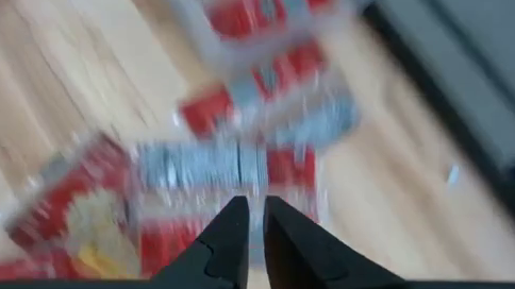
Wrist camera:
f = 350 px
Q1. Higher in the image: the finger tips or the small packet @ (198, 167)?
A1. The small packet @ (198, 167).

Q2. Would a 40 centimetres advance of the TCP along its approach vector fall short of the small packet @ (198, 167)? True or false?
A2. False.

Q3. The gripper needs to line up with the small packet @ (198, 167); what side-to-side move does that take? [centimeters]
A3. Left 3.2 centimetres.

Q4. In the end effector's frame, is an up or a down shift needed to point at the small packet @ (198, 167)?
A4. Down.

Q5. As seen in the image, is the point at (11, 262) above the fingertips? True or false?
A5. False.

